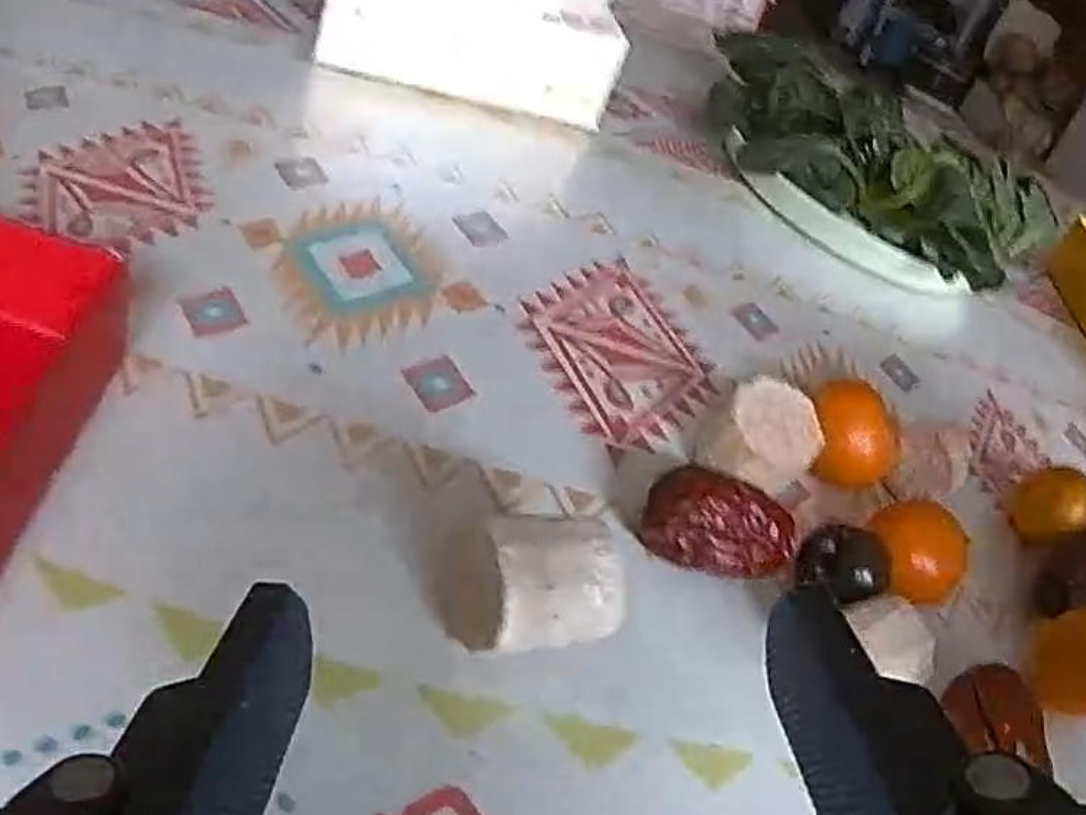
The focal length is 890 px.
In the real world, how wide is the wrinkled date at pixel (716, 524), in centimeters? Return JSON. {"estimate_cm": 2.6}
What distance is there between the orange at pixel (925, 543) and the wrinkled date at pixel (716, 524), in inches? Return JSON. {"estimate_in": 2.7}
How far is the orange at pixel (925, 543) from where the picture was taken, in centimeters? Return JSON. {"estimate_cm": 24.1}
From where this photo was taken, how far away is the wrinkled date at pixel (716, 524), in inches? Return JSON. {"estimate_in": 9.0}
